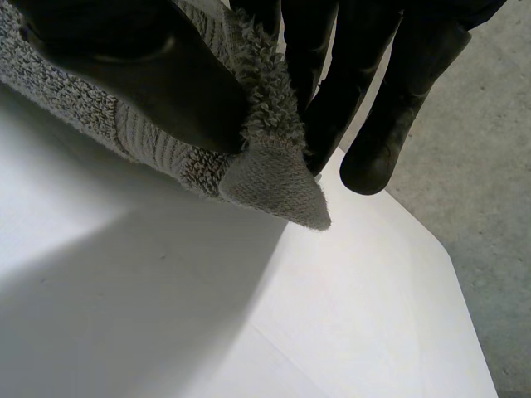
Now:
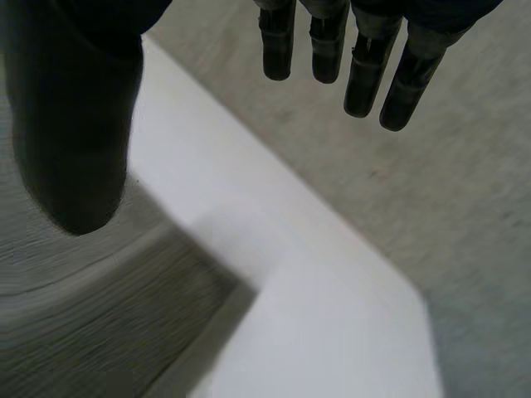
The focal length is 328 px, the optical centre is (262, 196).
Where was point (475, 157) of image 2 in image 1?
[503, 110]
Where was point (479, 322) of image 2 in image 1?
[501, 272]
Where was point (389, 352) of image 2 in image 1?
[426, 285]
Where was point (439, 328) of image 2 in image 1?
[461, 279]
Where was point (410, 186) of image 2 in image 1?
[437, 142]
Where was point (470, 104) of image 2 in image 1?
[499, 58]
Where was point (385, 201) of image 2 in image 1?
[412, 158]
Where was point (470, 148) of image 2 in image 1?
[497, 102]
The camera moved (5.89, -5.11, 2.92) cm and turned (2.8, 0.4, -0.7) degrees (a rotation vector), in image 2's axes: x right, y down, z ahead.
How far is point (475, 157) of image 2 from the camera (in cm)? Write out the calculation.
Match in image 1: (503, 110)
Lens distortion: small
With the camera's turn undone = (503, 110) rotated by (-2.8, -0.4, 0.7) degrees = (498, 130)
Shift in y = 130 - 157 = -27 px
Pixels from centre = 130 - 196 = -66 px
Depth = (focal length * move down - pixels from centre * move ahead) / shift = (328 * (-5.11) - (-66) * 2.92) / (-27) = (-1676.08 - (-192.72)) / (-27) = -1483.36 / (-27) = 54.9 cm
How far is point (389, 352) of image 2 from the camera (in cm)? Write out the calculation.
Match in image 1: (426, 285)
Lens distortion: small
With the camera's turn undone = (426, 285) rotated by (-2.8, -0.4, 0.7) degrees = (424, 304)
Shift in y = 304 - 352 = -48 px
Pixels from centre = 304 - 196 = 108 px
Depth = (focal length * move down - pixels from centre * move ahead) / shift = (328 * (-5.11) - 108 * 2.92) / (-48) = (-1676.08 - 315.36) / (-48) = -1991.44 / (-48) = 41.5 cm
